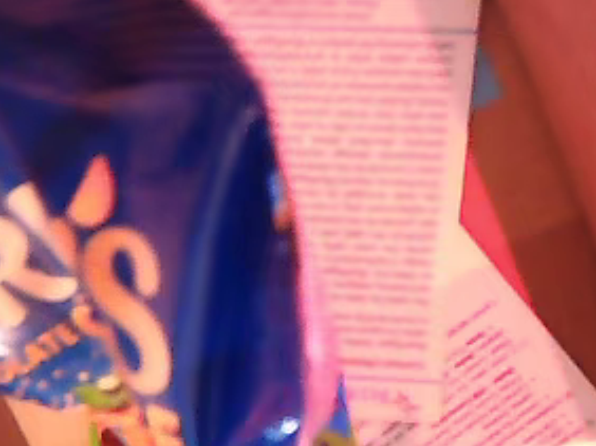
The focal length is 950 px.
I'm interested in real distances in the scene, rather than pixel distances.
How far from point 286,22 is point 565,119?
6.4cm

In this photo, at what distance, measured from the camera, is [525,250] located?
228 millimetres

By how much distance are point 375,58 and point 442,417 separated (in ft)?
0.280

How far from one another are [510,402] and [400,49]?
86 millimetres

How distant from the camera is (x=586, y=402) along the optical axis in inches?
9.12

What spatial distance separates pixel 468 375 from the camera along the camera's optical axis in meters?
0.230

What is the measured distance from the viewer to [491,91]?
0.737 ft

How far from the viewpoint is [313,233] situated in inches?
8.90

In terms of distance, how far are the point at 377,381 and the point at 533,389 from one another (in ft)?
0.120

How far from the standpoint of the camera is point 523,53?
221 millimetres

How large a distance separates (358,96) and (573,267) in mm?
63

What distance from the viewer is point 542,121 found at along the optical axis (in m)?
0.225

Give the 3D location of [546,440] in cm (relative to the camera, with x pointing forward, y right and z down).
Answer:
(23.2, 5.9, 5.2)

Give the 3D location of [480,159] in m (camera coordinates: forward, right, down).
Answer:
(0.226, 0.041, -0.014)

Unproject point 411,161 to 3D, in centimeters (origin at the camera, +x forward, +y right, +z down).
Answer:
(22.5, 2.5, -1.4)

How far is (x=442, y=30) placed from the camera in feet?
0.733

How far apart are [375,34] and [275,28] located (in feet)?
0.072

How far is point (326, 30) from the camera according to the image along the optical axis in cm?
22.3
